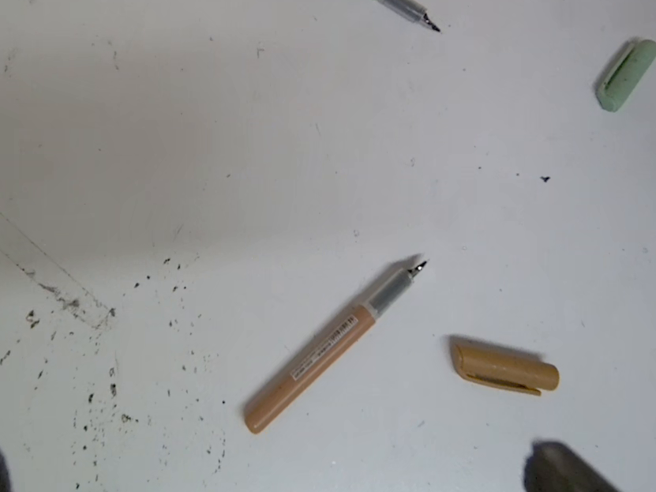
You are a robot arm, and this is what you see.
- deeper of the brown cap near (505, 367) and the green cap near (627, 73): green cap
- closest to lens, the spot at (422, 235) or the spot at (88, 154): spot at (88, 154)
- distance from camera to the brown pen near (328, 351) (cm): 27.7
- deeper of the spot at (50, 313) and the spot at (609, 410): spot at (609, 410)
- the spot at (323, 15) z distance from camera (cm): 30.4
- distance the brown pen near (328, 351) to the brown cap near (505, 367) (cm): 9.4
